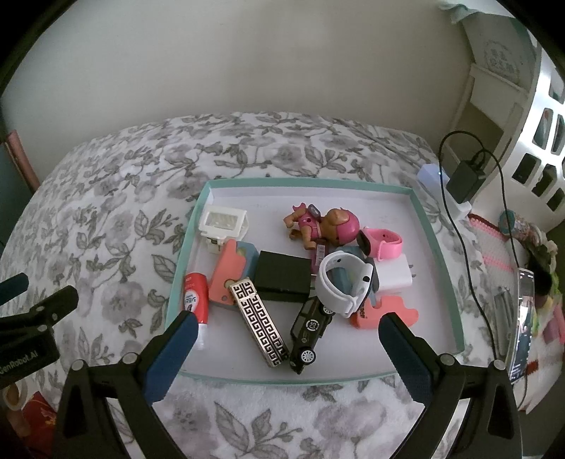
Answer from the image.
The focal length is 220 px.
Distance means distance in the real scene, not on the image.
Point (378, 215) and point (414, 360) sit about 241 millimeters from each other.
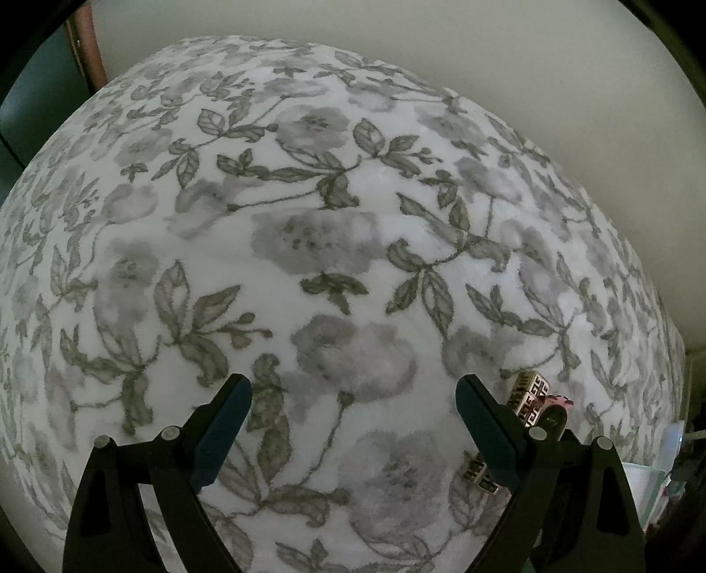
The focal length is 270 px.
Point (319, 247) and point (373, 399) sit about 91 millimeters from each other.
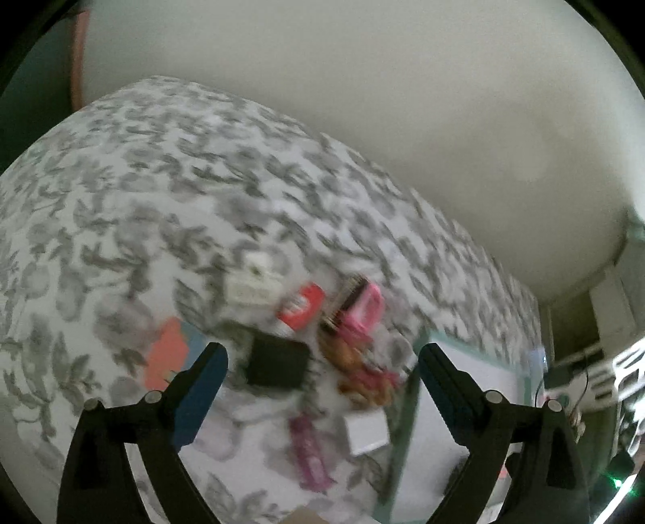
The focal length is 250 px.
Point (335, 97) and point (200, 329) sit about 484 millimeters from each other.
